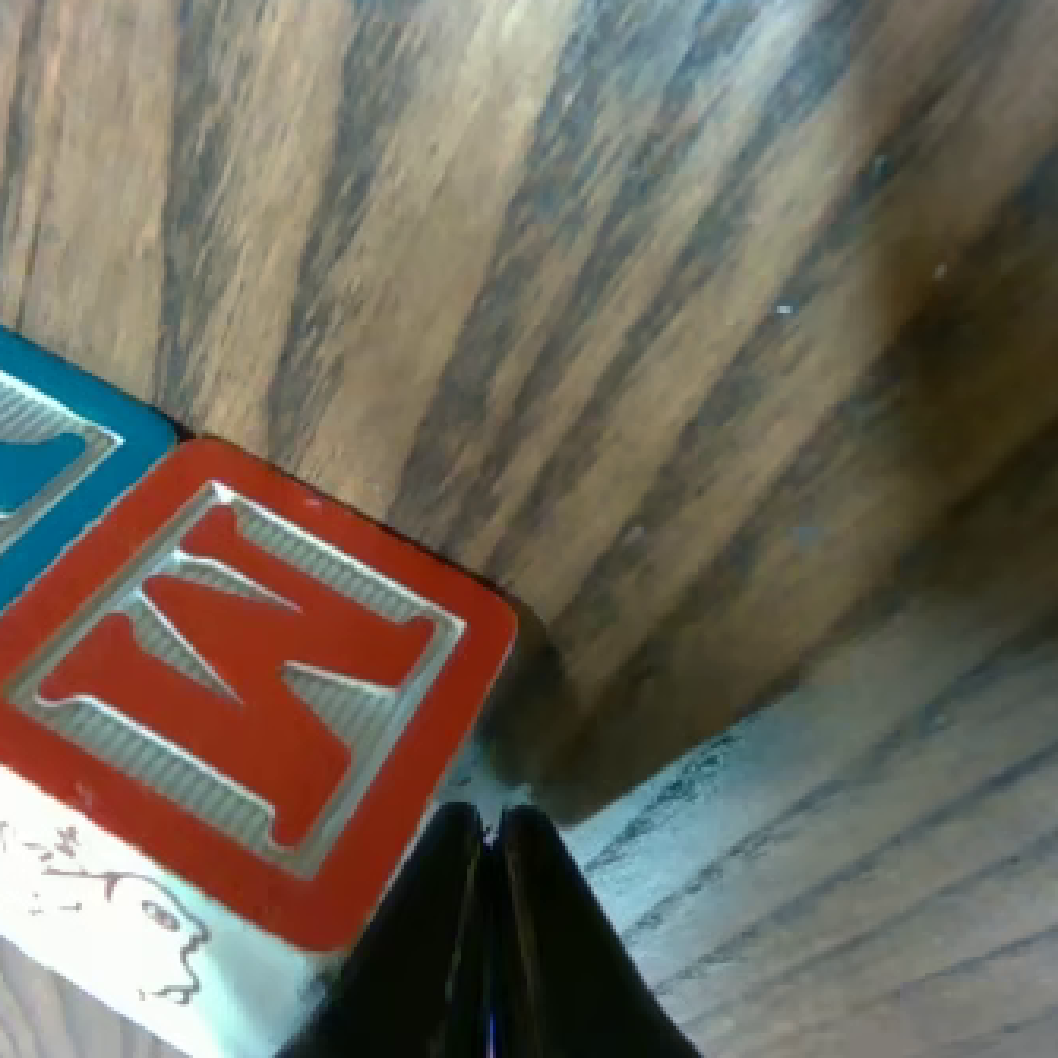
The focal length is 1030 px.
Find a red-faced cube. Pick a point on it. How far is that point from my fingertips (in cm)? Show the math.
Where the fingertips would meet: pixel (484, 861), depth ≈ 9.5 cm
Red-faced cube: pixel (225, 683), depth ≈ 6.8 cm
Ahead = object depth − fingertip depth = 6.8 − 9.5 = -2.7 cm
Right of the fingertips ≈ -1.7 cm
Down from the fingertips ≈ -2.2 cm
Total distance = √(ahead² + right² + down²) = √((-2.7)² + (-1.7)² + (-2.2)²) = 3.9 cm
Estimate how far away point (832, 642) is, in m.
0.070
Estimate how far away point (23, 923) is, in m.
0.075
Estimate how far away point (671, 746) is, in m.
0.083
